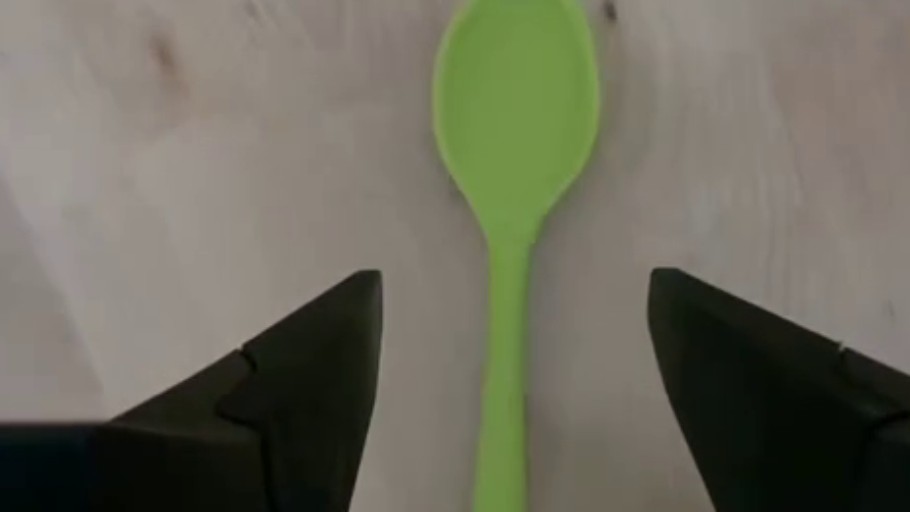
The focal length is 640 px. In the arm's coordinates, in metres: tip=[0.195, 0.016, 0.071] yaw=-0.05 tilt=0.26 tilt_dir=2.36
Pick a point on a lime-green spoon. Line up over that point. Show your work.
Lime-green spoon: at (516, 65)
Spot straight below the gripper: (537, 212)
Error right in the image ~ -0.006 m
Error up in the image ~ 0.039 m
Image right, in the arm's axes = (cos(yaw), sin(yaw)) = (cos(-0.05), sin(-0.05)) = (0.999, -0.050)
Image up, in the arm's axes = (-sin(yaw), cos(yaw)) = (0.050, 0.999)
Move = error right * image right + error up * image up = -0.006 * (0.999, -0.050) + 0.039 * (0.050, 0.999) = (-0.004, 0.039) m
Target = tip + move = (0.195, 0.016) + (-0.004, 0.039) = (0.191, 0.055) m
Distance to move = sqrt((-0.004)**2 + 0.039**2) = 0.039 m
Lined up before the move (within 0.02 m)? 0.039 >= 0.02, so no
